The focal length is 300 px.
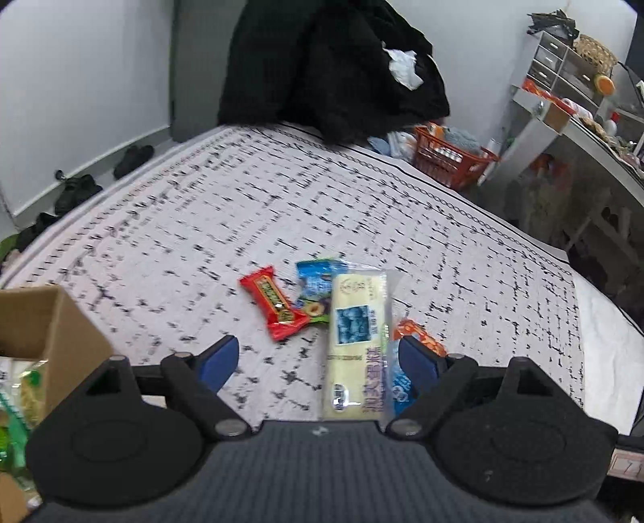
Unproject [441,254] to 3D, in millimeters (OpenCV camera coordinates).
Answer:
(146, -17, 338)

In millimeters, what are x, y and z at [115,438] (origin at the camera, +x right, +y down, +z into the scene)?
(-45, 37, 47)

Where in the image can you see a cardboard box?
(44, 330)

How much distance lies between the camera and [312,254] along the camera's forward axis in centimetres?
30.5

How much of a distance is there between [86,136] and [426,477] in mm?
1407

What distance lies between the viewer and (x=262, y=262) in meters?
0.287

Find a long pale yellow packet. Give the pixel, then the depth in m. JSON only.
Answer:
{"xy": [358, 334], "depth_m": 0.210}

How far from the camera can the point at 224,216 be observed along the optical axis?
317 millimetres

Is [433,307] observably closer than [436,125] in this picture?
Yes

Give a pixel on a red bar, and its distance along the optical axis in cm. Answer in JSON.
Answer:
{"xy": [273, 308], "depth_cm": 24.2}

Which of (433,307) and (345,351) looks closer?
(345,351)

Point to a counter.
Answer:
[602,149]

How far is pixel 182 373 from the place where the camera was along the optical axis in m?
0.082

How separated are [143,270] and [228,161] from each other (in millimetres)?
206

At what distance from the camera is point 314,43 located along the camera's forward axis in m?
0.360

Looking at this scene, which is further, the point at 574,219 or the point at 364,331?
the point at 574,219

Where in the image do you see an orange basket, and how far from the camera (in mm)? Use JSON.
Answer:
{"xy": [451, 161], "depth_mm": 453}

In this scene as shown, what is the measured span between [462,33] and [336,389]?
0.900 metres

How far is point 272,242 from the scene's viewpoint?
0.999 ft

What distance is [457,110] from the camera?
710 mm

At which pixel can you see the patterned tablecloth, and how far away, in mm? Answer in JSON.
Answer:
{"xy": [281, 209], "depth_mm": 340}

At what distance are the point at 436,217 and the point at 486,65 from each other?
0.600 metres

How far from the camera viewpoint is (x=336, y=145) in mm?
462
